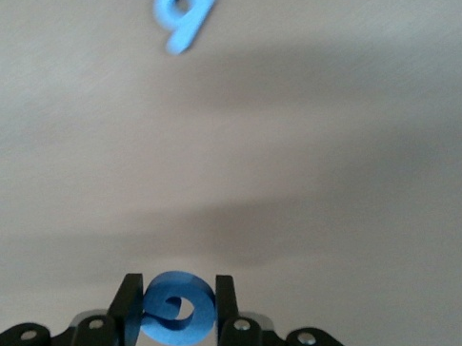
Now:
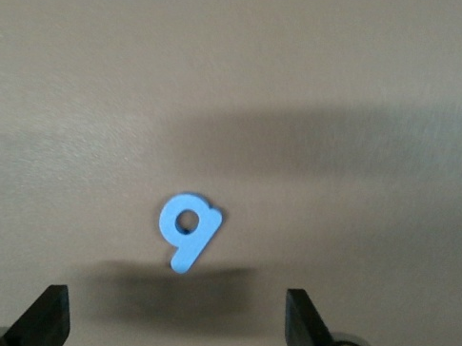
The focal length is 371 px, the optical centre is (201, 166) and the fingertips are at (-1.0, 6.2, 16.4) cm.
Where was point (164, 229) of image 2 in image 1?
[159, 16]
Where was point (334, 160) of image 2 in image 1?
out of view
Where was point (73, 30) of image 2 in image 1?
out of view
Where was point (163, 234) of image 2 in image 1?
[159, 21]
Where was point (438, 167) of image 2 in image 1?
out of view
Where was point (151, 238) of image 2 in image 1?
[149, 26]
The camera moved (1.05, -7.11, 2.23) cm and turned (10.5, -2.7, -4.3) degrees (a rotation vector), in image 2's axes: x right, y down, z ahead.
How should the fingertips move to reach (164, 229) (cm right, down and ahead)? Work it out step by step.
Same point in image 1: (159, 16)
Lens distortion: small
Without the rotation = (159, 16) rotated by (-10.5, 2.7, 4.3) degrees = (187, 89)
Disparity in y = 89 - 229 = -140 px
Pixels from centre = 89 - 166 = -77 px
Depth = (focal length × move down - pixels from centre × move ahead) / disparity = (371 × (-7.11) - (-77) × 2.23) / (-140) = (-2637.81 - (-171.71)) / (-140) = -2466.1 / (-140) = 17.6 cm
Right of the camera = (x - centre x) × depth / focal length = (164 - 201) × 17.6 / 371 = -1.8 cm
Down from the camera = (y - centre y) × depth / focal length = (229 - 166) × 17.6 / 371 = 3.0 cm
From the fingertips = (right, down, depth) - fingertips = (-1.8, 3.0, 17.6) - (-1.0, 6.2, 16.4) = (-0.8, -3.2, 1.2) cm
Between the fingers? no
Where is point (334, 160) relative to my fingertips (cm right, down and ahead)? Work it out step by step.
Same point in image 1: out of view, so can't triangulate
Estimated depth ≈ 16.8 cm
Right of the camera = (x - centre x) × depth / focal length = (334 - 201) × 16.8 / 371 = 6.0 cm
Down from the camera = (y - centre y) × depth / focal length = (160 - 166) × 16.8 / 371 = -0.3 cm
From the fingertips = (right, down, depth) - fingertips = (6.0, -0.3, 16.8) - (-1.0, 6.2, 16.4) = (7.0, -6.5, 0.4) cm
Between the fingers? no
